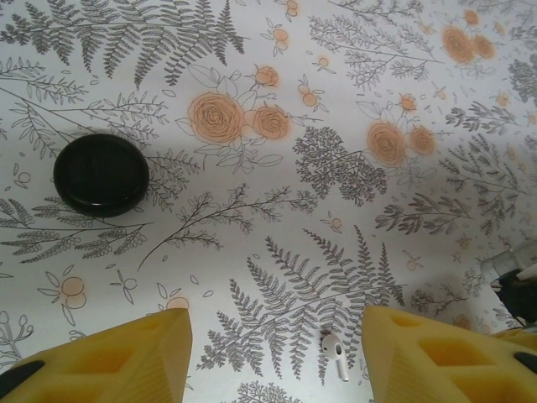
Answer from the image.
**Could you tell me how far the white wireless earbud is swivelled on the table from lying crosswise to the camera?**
About 55 deg.

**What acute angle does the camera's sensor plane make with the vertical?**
About 66 deg.

